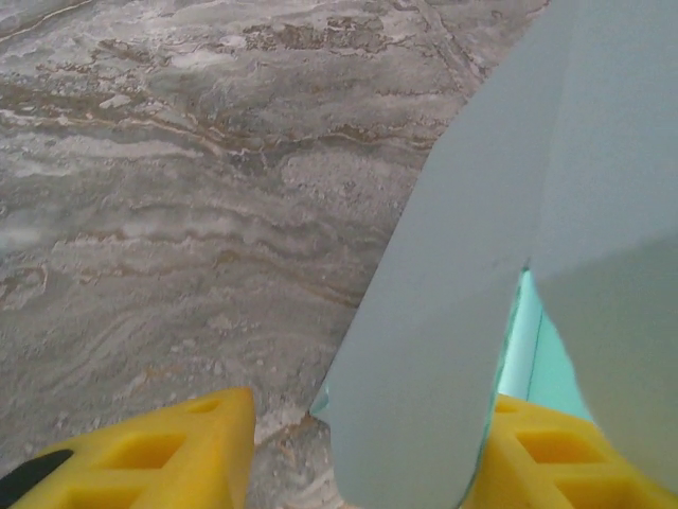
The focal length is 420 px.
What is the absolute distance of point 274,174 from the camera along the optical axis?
0.239m

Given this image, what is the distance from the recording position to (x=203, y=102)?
0.249 m

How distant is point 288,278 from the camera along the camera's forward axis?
21.1cm

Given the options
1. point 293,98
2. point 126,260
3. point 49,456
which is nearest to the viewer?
point 49,456

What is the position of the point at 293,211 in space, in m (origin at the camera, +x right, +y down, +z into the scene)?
(-0.028, -0.024, 0.230)

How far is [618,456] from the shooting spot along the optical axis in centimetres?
6.0

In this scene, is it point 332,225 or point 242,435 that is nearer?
point 242,435

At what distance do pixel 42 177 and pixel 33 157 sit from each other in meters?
0.013

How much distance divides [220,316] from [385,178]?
13.1 cm

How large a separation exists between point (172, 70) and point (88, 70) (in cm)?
4.5

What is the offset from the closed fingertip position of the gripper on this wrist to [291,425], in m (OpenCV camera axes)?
(-0.024, 0.039, 0.086)

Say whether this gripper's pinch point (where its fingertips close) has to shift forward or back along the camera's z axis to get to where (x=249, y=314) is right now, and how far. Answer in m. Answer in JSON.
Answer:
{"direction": "forward", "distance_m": 0.104}

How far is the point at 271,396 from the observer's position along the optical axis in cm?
18.2

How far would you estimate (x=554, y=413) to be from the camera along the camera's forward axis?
0.075 metres

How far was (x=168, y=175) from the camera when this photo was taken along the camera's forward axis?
0.220 meters

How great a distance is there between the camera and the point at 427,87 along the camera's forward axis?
0.316 meters

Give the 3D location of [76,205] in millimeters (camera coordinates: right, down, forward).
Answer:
(-129, -24, 198)

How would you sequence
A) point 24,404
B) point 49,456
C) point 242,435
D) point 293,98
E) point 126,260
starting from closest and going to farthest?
point 49,456 < point 242,435 < point 24,404 < point 126,260 < point 293,98

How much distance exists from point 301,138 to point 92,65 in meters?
0.127

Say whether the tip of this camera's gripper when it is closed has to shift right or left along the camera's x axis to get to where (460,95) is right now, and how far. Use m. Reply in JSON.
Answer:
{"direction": "right", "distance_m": 0.089}

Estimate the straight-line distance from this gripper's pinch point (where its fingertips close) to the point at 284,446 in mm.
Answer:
97

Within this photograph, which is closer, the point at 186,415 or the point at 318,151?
the point at 186,415

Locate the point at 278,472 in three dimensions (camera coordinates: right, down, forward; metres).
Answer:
(-0.027, 0.089, 0.169)

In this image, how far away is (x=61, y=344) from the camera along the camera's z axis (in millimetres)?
169

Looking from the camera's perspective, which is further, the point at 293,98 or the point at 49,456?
the point at 293,98

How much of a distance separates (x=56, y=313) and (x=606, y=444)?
0.644ft

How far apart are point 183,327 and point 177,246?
1.62 inches
